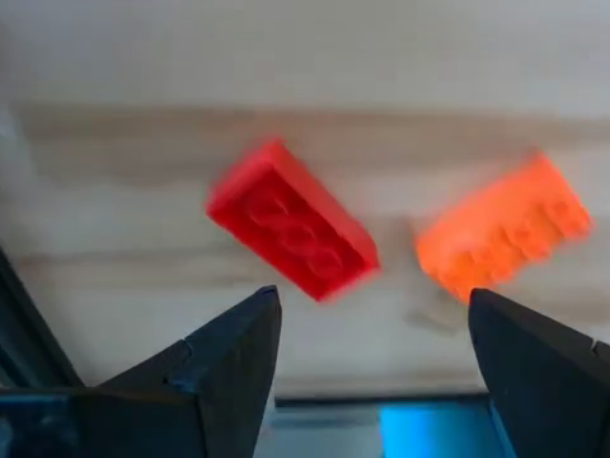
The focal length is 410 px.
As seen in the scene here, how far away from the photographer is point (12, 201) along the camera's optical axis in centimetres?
17.2

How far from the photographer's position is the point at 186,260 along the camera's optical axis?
0.191m

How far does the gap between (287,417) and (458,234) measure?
17.3 cm

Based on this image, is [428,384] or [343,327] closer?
[343,327]

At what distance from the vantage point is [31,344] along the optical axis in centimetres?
21.4

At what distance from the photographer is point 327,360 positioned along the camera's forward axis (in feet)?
0.780

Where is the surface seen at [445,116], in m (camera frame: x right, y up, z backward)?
(0.051, 0.041, -0.145)

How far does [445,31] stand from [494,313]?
0.091 m

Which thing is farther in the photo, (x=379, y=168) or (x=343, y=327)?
(x=343, y=327)

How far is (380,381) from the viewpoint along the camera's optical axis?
25.1 cm

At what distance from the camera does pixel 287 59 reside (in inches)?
5.31

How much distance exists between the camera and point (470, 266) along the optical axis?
162mm

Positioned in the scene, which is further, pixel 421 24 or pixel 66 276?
pixel 66 276

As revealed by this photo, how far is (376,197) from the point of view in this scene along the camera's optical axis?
0.550 ft

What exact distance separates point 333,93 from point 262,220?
0.050 metres

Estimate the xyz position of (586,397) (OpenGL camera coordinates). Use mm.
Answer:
(43, -26, -59)

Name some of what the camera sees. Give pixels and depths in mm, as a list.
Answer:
- red brick (294, 225): 147 mm

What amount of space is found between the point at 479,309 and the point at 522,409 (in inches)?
0.95
